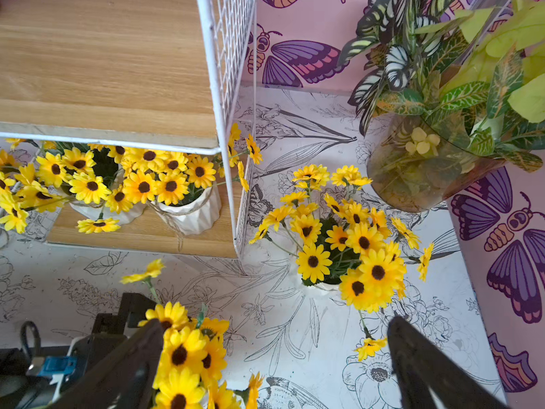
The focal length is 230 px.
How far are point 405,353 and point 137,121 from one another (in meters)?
0.18

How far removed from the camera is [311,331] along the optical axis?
32.8 cm

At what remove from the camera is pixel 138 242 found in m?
0.36

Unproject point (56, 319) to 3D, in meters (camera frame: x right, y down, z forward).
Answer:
(-0.293, 0.146, 0.318)

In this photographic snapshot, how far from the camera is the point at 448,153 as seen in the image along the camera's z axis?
281 millimetres

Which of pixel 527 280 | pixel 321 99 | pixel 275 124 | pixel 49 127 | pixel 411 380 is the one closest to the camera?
pixel 411 380

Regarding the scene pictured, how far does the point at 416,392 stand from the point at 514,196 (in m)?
0.42

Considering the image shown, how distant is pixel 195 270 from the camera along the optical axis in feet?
1.17

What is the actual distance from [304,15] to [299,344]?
0.54 m

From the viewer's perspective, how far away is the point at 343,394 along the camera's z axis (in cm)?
30.0

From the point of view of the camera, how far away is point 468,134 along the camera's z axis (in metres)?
0.26

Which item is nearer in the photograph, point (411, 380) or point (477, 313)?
point (411, 380)

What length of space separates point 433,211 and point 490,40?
247mm

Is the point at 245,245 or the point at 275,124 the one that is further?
the point at 275,124

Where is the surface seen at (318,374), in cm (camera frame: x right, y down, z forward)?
(6.1, 21.0, 30.8)

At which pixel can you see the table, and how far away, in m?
[60, 283], 0.338 m

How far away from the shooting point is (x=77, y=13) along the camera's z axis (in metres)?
0.19

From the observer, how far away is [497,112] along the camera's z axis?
22.3 centimetres

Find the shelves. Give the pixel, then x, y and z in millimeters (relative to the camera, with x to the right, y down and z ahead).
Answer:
(95, 88), at (-118, -72, 154)
